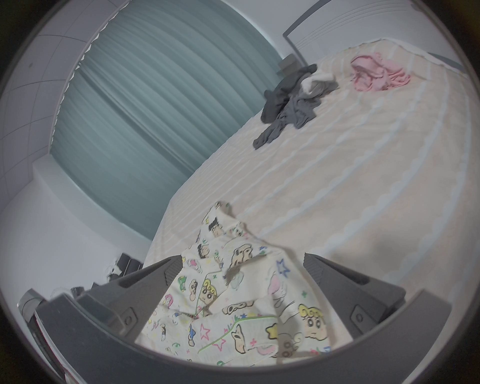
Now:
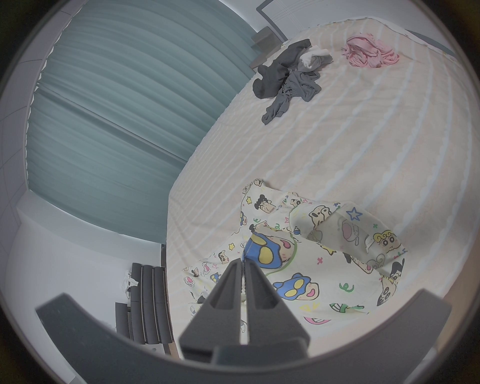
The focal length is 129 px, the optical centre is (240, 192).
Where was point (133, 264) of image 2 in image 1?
[123, 254]
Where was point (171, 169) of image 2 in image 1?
[180, 176]
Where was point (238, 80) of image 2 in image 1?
[257, 103]
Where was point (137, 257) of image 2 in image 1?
[128, 249]
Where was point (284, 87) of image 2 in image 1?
[282, 113]
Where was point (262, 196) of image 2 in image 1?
[215, 219]
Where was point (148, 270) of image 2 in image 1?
[135, 264]
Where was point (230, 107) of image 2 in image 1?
[241, 129]
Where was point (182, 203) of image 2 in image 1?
[175, 209]
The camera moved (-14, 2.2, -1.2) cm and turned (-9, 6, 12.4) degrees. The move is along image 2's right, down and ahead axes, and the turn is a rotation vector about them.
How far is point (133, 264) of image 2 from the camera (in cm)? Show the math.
Match in image 1: (123, 254)
Lens distortion: too large to triangulate
Depth by eye ≈ 145.5 cm
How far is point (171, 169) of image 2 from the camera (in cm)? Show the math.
Match in image 1: (180, 176)
Lens distortion: too large to triangulate
Depth by eye ≈ 142.2 cm
